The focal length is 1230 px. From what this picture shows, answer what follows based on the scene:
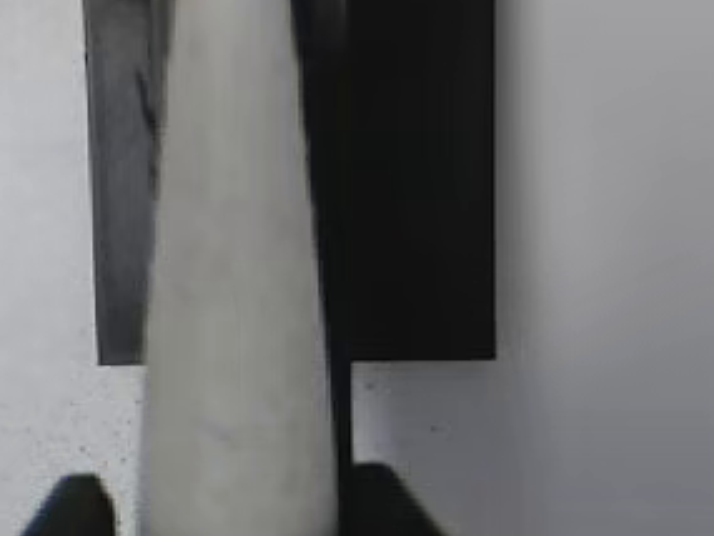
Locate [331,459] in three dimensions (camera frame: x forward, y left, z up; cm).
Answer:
(10.2, 0.2, -1.6)

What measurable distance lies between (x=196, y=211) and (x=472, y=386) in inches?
5.85

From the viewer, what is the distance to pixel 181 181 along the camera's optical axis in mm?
105

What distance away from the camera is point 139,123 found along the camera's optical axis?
0.773 feet

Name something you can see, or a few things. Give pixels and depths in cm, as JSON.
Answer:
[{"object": "knife handle", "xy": [236, 384], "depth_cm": 9.8}]

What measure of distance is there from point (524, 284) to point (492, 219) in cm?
1.5

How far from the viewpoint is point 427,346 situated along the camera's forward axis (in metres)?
0.240

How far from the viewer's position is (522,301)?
244 millimetres

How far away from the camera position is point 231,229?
10.3 cm

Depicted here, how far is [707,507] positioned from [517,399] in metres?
0.043

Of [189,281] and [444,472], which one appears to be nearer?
[189,281]

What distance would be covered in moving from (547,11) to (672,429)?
0.277 feet

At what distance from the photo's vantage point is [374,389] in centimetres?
24.5

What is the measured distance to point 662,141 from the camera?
24.1 cm

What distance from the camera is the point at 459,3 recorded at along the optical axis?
23.2 centimetres

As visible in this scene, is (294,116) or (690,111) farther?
(690,111)

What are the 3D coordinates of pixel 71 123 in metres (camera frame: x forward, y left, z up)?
(0.238, 0.056, 0.028)
